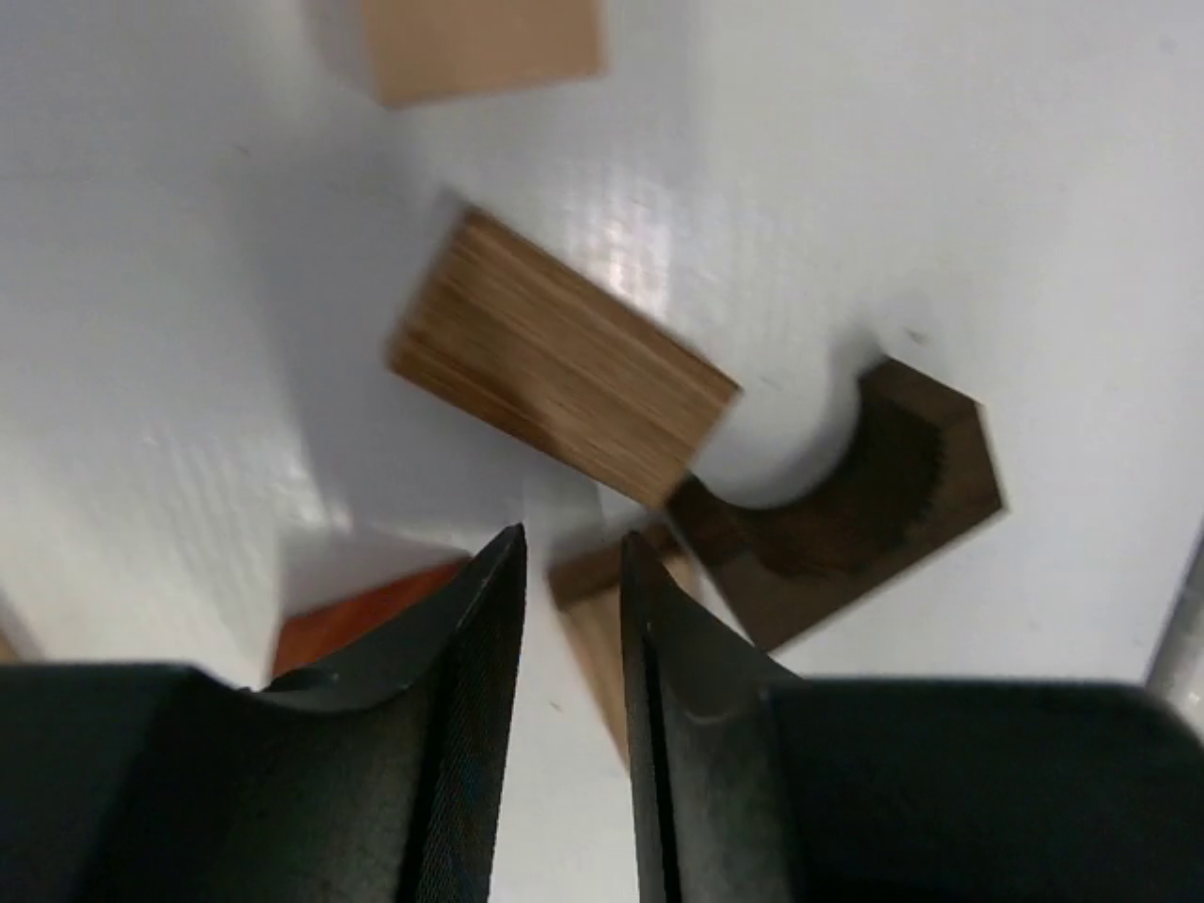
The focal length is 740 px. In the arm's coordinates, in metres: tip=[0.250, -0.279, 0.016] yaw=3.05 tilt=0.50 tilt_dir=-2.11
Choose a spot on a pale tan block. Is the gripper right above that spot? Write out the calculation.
Pale tan block: pixel (480, 42)
Going straight down, the gripper lands at: (561, 521)
Offset right in the picture ≈ -0.015 m
Offset up in the picture ≈ 0.087 m
Picture right, in the arm's axes = (cos(yaw), sin(yaw)) = (cos(3.05), sin(3.05)) = (-0.996, 0.091)
Picture up, in the arm's axes = (-sin(yaw), cos(yaw)) = (-0.091, -0.996)
Move = offset right × picture right + offset up × picture up = -0.015 × (-0.996, 0.091) + 0.087 × (-0.091, -0.996) = (0.007, -0.088) m
New position = tip + move = (0.250, -0.279) + (0.007, -0.088) = (0.257, -0.367) m
Length of the move = √(0.007² + (-0.088)²) = 0.088 m
Lined up (within 0.02 m)? 0.088 ≥ 0.02, so no
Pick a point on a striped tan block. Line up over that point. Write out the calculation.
Striped tan block: pixel (561, 358)
Going straight down, the gripper lands at: (561, 521)
Offset right in the picture ≈ -0.003 m
Offset up in the picture ≈ 0.041 m
Picture right, in the arm's axes = (cos(yaw), sin(yaw)) = (cos(3.05), sin(3.05)) = (-0.996, 0.091)
Picture up, in the arm's axes = (-sin(yaw), cos(yaw)) = (-0.091, -0.996)
Move = offset right × picture right + offset up × picture up = -0.003 × (-0.996, 0.091) + 0.041 × (-0.091, -0.996) = (-0.001, -0.041) m
New position = tip + move = (0.250, -0.279) + (-0.001, -0.041) = (0.249, -0.320) m
Length of the move = √((-0.001)² + (-0.041)²) = 0.041 m
Lined up before moving (within 0.02 m)? 0.041 ≥ 0.02, so no
